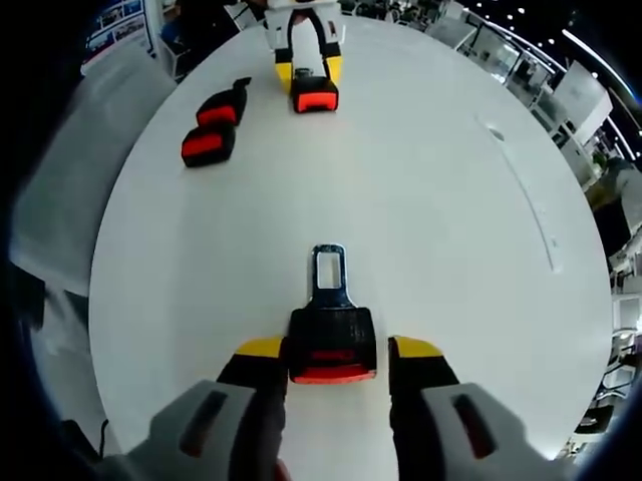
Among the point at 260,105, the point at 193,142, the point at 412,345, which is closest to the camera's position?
the point at 412,345

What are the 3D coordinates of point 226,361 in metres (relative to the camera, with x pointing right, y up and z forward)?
(-0.071, -0.081, 0.119)

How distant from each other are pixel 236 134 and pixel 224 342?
20.4cm

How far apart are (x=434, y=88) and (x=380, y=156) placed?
286 millimetres

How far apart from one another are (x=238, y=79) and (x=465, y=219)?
1.258 ft

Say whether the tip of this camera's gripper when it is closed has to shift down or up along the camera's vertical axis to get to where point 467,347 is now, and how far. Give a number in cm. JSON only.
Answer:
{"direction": "down", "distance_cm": 2.2}

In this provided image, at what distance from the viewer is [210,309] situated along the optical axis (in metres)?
0.13

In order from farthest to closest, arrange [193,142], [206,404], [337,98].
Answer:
[337,98], [193,142], [206,404]

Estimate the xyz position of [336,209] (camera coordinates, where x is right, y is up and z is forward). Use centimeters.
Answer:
(0.6, 2.8, 16.6)

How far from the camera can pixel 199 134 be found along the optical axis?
152 mm

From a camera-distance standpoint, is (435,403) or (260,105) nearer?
(435,403)

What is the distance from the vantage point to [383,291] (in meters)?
0.14

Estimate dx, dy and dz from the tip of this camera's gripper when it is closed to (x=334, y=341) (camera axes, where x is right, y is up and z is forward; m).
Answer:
(-0.001, 0.008, -0.015)

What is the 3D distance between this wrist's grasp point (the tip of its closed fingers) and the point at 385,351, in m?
0.04

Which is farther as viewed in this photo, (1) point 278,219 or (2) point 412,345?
(1) point 278,219

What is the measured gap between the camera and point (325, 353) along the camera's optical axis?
0.345 ft

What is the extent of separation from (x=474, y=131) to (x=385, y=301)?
31.3cm

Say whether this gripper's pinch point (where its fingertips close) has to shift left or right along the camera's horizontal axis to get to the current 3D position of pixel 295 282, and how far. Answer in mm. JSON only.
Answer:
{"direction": "left", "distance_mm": 27}

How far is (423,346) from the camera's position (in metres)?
0.09

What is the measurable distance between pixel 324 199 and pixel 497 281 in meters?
0.18

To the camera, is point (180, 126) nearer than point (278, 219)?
No

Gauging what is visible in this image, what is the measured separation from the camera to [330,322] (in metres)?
0.12

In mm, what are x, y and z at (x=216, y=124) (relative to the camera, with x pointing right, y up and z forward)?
(-110, 118, 162)

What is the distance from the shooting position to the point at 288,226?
15.8 cm

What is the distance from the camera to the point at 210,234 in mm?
151

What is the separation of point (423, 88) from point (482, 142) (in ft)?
0.49

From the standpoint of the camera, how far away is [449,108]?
0.26 m
